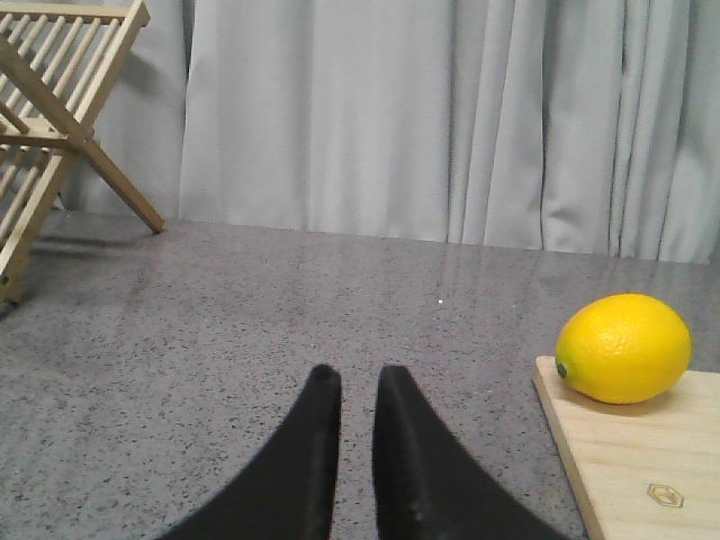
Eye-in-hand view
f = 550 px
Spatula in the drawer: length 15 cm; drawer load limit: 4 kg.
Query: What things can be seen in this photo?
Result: A lemon, a wooden board, a slatted wooden rack, a speckled countertop, curtains and dark gripper fingers
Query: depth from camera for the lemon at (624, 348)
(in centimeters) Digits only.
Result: 33.4
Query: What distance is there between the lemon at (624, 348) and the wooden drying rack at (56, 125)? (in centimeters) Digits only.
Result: 49.7
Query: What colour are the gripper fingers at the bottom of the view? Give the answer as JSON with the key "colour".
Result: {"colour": "black"}
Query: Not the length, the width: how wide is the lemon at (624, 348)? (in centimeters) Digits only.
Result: 8.2
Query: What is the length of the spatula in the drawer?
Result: 15 cm
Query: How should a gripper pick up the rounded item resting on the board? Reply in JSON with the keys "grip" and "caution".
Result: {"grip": "close the jaws gently around its widest part", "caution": "it is rounded and may roll if nudged"}
